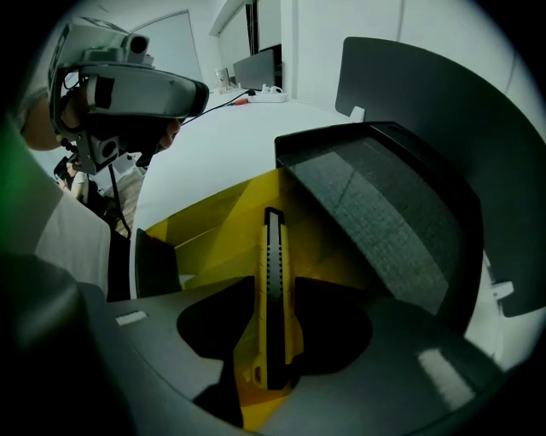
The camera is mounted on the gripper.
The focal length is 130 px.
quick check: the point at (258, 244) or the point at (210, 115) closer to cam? point at (258, 244)
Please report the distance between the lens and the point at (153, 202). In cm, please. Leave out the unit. 17.5
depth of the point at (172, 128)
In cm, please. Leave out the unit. 8.0
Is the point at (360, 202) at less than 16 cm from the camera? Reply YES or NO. YES
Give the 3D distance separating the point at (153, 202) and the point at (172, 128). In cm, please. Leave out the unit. 16.2
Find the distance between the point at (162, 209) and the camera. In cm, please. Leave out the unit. 16.5
